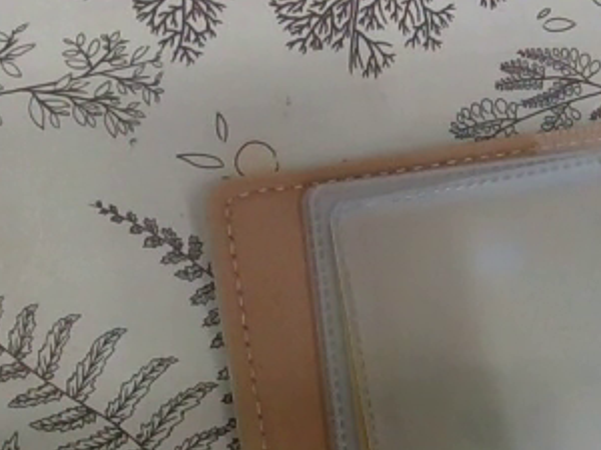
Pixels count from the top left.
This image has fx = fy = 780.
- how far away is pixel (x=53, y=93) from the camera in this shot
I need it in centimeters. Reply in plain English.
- From the lens, pixel (x=53, y=93) is about 12.8 cm away.
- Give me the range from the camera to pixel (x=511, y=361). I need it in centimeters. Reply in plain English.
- The range from the camera to pixel (x=511, y=361) is 13.5 cm.
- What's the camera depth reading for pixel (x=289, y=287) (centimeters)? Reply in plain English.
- From the lens, pixel (x=289, y=287) is about 13.0 cm away.
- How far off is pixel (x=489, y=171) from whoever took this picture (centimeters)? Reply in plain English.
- Pixel (x=489, y=171) has a depth from the camera of 13.3 cm.
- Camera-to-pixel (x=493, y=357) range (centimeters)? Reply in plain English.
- The distance from the camera to pixel (x=493, y=357) is 13.5 cm.
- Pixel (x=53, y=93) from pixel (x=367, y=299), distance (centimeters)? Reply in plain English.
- Pixel (x=53, y=93) and pixel (x=367, y=299) sit about 6.3 cm from each other.
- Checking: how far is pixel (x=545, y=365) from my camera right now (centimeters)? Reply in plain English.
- The camera's distance to pixel (x=545, y=365) comes out to 13.6 cm.
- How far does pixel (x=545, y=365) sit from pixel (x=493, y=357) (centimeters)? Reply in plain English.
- Measured in 3D, the distance from pixel (x=493, y=357) to pixel (x=545, y=365) is 0.9 cm.
